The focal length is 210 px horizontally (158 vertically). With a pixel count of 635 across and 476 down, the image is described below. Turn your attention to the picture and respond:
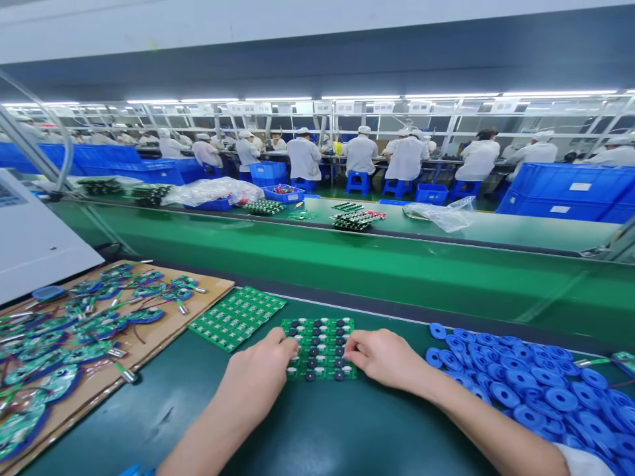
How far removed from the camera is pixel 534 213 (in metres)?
1.469

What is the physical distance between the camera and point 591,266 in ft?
1.562

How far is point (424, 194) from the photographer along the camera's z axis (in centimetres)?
270.3

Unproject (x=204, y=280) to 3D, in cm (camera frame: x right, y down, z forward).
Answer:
(-22.3, 11.4, 45.7)

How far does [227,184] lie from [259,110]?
377.3cm

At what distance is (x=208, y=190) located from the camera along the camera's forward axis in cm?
86.3

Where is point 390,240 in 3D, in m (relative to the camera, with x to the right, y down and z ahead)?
(0.280, 0.011, 0.750)

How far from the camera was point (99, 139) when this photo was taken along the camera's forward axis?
226.02 inches

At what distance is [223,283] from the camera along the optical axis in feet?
1.459

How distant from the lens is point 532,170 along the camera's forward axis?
1371mm

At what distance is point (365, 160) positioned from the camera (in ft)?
9.888

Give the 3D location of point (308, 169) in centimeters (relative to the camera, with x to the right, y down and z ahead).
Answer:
(-12.3, -147.7, 339.9)

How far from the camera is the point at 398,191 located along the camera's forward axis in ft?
10.594
